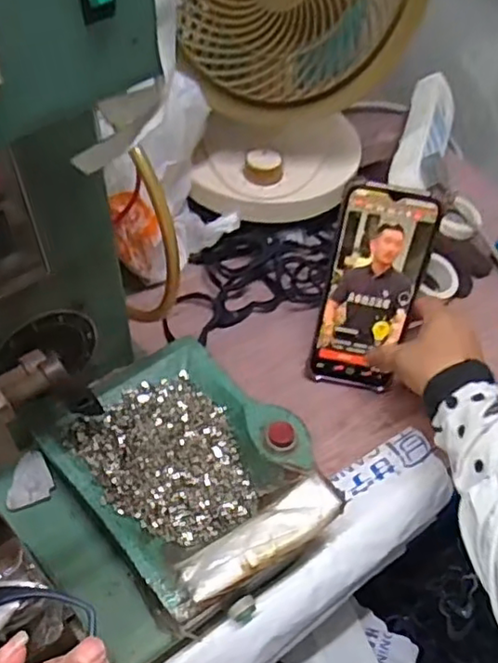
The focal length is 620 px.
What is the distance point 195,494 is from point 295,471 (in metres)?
0.076

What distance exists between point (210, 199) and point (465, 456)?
0.371 meters

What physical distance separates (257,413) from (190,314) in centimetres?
18.2

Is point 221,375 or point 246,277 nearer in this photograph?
point 221,375

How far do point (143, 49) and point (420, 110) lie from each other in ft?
1.808

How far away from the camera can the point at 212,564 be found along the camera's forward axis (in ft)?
1.298

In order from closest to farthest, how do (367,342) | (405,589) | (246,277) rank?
(367,342)
(246,277)
(405,589)

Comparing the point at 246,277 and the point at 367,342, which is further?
the point at 246,277

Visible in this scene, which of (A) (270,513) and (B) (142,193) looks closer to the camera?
(A) (270,513)

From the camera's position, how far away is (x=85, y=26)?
0.872ft

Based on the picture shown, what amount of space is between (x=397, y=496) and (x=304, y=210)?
11.32 inches

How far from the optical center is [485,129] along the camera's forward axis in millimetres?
1024

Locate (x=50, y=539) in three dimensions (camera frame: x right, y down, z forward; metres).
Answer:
(-0.147, 0.155, 0.433)

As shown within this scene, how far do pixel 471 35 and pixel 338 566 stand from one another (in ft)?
2.508

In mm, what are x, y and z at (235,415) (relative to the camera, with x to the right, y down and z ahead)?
(-10, 70, 479)

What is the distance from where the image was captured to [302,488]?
17.23 inches

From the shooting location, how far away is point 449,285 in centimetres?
66.0

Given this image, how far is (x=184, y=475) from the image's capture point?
44.4 cm

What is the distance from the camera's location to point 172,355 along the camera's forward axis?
1.669 feet

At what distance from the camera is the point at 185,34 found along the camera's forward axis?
57.5 centimetres

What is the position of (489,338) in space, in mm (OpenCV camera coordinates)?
(238, 17, 636)

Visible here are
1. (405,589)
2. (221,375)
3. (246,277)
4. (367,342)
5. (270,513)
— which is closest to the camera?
(270,513)

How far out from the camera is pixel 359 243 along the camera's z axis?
0.537 metres
